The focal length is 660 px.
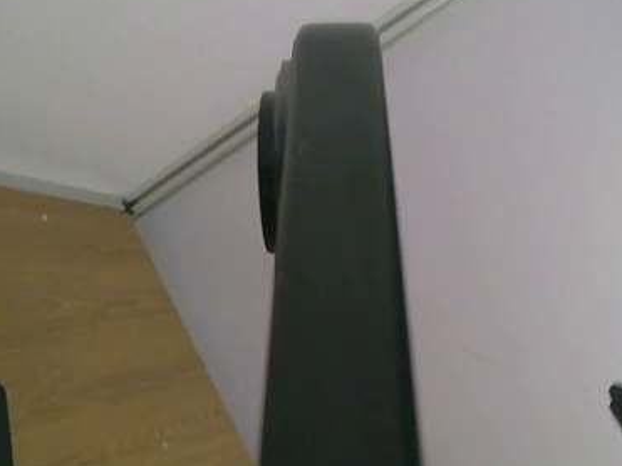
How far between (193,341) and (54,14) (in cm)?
48.7

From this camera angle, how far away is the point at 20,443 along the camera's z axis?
0.523 m

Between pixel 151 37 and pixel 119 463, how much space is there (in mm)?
409

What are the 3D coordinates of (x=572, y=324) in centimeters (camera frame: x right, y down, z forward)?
(31.3, 10.9, 76.6)

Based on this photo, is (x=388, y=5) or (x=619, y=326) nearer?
(x=619, y=326)

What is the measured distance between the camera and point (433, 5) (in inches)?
33.18

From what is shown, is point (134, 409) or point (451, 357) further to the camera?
point (451, 357)

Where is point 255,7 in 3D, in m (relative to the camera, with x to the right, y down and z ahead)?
(-0.056, -0.231, 0.709)

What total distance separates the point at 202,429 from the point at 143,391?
9.6cm

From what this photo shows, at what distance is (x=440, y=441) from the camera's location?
806 mm

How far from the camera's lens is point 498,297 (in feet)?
2.619

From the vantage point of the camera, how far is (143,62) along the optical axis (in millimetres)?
693

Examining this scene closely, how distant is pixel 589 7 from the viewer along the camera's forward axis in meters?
0.792

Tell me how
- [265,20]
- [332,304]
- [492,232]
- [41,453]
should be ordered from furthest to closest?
[492,232] → [265,20] → [41,453] → [332,304]

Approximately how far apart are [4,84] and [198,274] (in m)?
0.388

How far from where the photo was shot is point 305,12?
762 millimetres

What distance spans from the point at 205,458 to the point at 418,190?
16.44 inches

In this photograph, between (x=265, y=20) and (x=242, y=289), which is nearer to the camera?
(x=265, y=20)

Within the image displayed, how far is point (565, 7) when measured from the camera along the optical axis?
80.1 centimetres

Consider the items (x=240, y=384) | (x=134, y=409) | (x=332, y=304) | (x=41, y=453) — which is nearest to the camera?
(x=332, y=304)

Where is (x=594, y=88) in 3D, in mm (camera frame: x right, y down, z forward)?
(335, -170, 782)

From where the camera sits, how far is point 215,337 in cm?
91.6

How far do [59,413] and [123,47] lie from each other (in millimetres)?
347
